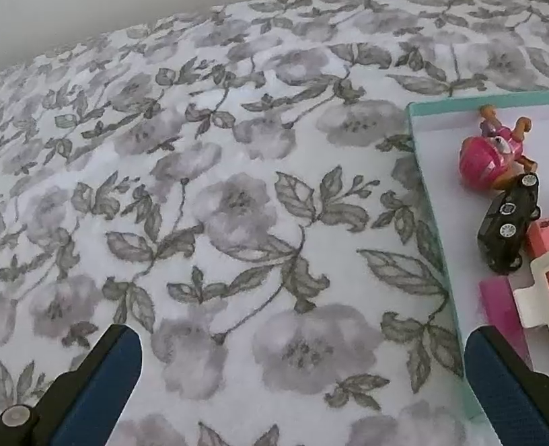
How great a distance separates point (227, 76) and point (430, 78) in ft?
0.696

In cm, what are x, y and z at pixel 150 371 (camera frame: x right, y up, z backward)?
(-8.4, -9.9, -25.6)

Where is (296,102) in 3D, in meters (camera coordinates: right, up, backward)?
(0.020, 0.113, -0.376)

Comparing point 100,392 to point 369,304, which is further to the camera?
point 369,304

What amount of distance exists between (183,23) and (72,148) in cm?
25.8

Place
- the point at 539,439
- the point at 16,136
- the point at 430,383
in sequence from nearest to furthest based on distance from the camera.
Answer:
the point at 539,439 → the point at 430,383 → the point at 16,136

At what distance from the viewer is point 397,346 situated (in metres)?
0.230

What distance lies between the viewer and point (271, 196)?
0.318m

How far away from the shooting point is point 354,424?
21.0cm

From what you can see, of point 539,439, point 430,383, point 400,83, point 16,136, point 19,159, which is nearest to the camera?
point 539,439

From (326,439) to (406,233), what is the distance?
145 mm

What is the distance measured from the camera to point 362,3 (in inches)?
18.35

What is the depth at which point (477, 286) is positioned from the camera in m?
0.234

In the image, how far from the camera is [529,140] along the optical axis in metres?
0.285

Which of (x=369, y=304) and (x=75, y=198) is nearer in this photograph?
(x=369, y=304)

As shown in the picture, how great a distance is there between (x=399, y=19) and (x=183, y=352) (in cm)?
41.9

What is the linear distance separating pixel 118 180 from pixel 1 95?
1.550ft

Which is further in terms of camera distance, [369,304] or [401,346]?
[369,304]

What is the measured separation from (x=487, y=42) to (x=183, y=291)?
15.13 inches

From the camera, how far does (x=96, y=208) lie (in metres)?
0.360

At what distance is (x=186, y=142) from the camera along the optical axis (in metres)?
0.380

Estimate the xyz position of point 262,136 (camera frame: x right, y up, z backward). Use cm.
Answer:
(-1.1, 7.6, -36.0)

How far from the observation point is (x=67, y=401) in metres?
0.074
